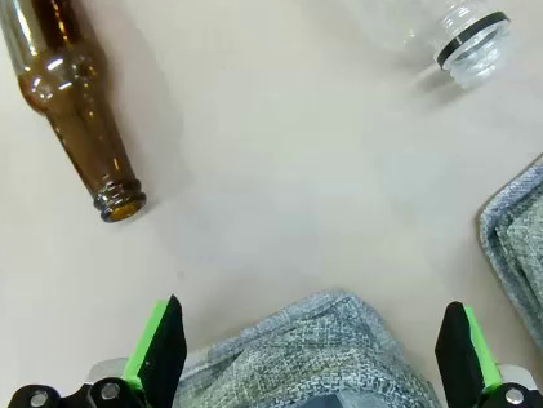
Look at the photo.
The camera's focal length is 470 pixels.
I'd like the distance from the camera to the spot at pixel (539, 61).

22.7 cm

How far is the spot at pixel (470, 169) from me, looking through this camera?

23.0 cm

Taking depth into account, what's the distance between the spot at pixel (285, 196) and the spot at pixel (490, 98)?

12.5 cm

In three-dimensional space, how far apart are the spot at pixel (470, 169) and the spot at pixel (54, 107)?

22.2 cm

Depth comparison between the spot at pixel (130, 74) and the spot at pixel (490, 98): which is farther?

the spot at pixel (130, 74)

